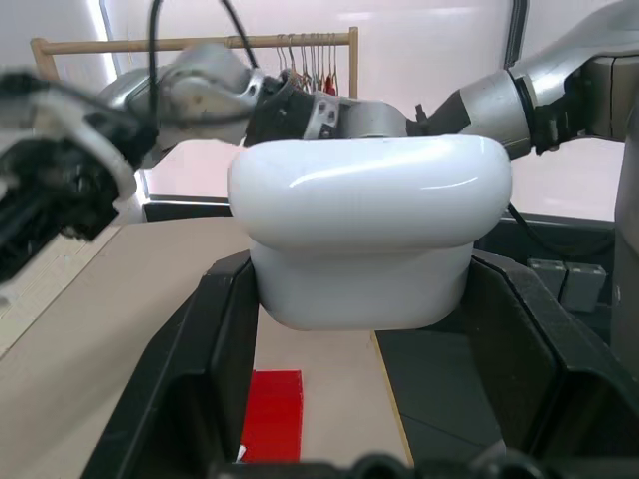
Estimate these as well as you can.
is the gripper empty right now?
no, it's holding a glossy white object between its black fingers.
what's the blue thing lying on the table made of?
the thing lying on the table is actually red, not blue, and i can't tell for sure what it's made of.
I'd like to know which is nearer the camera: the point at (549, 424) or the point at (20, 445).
point at (549, 424)
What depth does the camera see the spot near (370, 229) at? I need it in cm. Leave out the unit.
7.4
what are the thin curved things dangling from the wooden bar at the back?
they look like clothes hangers on a rack.
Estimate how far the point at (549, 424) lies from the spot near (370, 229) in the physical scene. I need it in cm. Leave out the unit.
4.4
